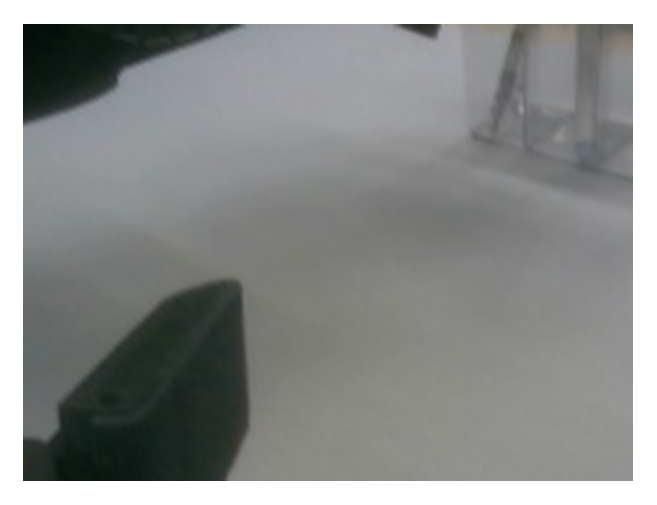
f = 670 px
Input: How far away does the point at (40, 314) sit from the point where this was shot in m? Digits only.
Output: 0.309
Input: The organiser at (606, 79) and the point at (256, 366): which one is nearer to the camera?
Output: point at (256, 366)
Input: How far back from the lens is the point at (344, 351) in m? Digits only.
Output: 0.255
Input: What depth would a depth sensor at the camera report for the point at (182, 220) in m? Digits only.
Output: 0.361
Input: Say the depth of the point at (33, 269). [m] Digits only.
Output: 0.342
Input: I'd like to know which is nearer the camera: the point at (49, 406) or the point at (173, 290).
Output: point at (49, 406)
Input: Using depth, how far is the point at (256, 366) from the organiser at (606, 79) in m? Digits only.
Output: 0.208
